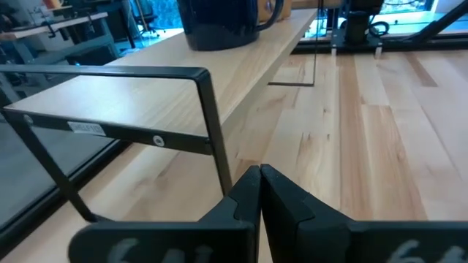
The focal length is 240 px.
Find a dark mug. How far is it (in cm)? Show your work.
Pixel: (220, 23)
Endpoints: (183, 25), (271, 25)
Size in pixels = 271 - 183 = 88 px
True size ≈ 9.5 cm
Distance = focal length × true size / size in pixels = 240 × 9.5 / 88 = 25.9 cm
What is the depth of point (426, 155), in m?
0.288
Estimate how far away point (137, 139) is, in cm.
14.0
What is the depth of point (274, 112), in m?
0.423
